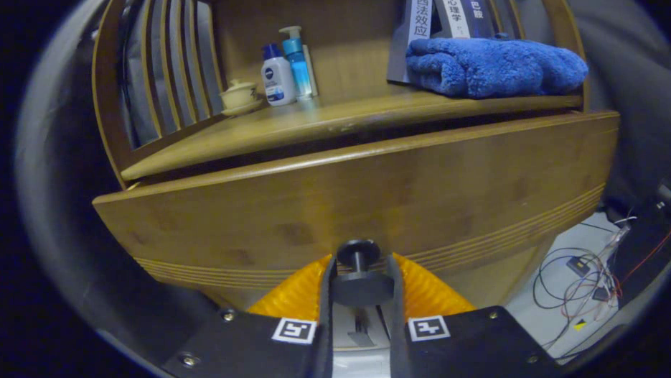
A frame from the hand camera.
Please tell me the depth of the point at (433,50) as seen from the camera.

17.1 centimeters

what depth is the blue pump bottle at (296,64) at

38.0 centimeters

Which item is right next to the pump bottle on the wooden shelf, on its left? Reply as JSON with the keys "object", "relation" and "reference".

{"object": "white bottle with a dark blue cap", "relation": "next to, on the left of", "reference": "pump bottle"}

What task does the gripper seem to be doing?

It seems to be reaching for or holding the knob on the wooden front, probably to open or close a drawer.

please estimate depth for the spot at (301,125)

16.4 centimeters

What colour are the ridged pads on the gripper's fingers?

The ridged pads are orange.

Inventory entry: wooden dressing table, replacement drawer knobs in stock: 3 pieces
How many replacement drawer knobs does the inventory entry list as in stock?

The entry lists 3 pieces in stock.

